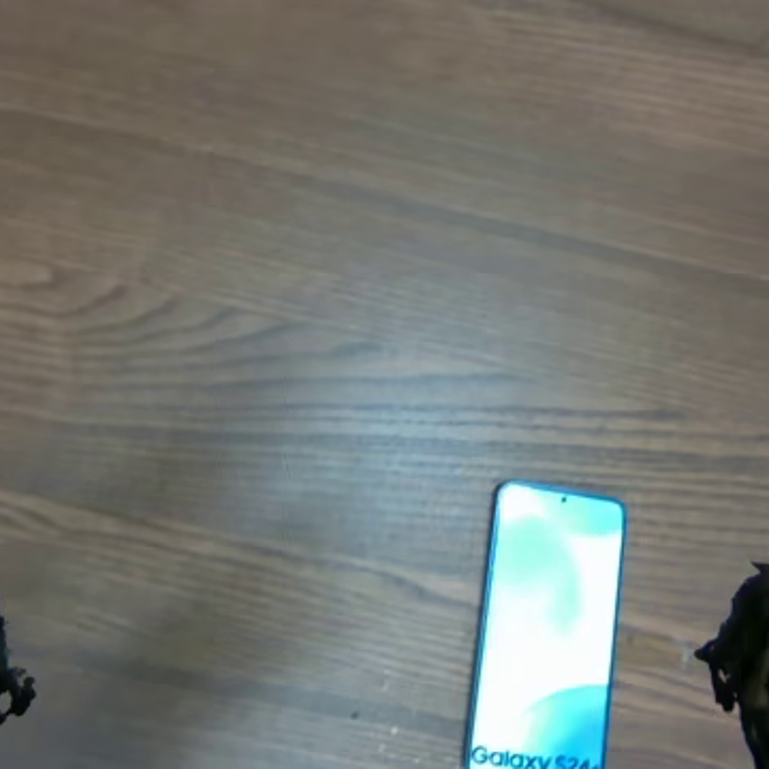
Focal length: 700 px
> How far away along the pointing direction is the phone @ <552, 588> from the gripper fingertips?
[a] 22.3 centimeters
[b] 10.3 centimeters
a
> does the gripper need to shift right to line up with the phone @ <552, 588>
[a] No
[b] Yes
b
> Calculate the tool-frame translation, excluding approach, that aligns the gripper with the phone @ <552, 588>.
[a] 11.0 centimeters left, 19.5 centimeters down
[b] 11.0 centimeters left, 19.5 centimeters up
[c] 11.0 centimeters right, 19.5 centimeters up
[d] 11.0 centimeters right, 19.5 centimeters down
d
